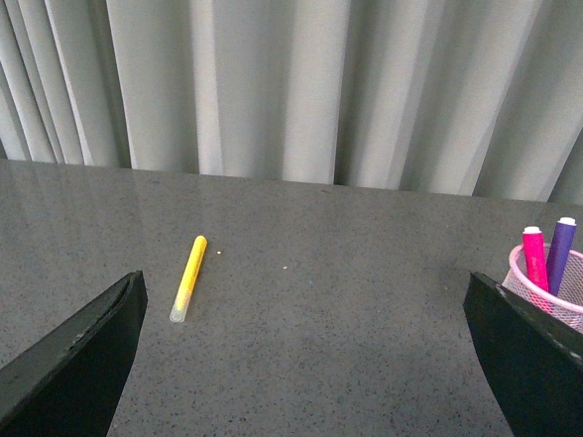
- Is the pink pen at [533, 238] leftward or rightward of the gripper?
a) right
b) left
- a) right
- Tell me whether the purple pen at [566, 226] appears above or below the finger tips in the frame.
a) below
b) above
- b) above
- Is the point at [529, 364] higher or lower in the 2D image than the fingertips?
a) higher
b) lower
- b) lower
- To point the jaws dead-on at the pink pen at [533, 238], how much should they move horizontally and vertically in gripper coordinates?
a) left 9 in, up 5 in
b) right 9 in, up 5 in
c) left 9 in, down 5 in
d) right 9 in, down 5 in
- d) right 9 in, down 5 in
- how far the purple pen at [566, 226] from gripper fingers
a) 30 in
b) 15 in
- b) 15 in
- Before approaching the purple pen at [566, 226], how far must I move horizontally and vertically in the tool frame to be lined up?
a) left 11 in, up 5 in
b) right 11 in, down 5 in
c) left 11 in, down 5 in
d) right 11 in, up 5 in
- b) right 11 in, down 5 in
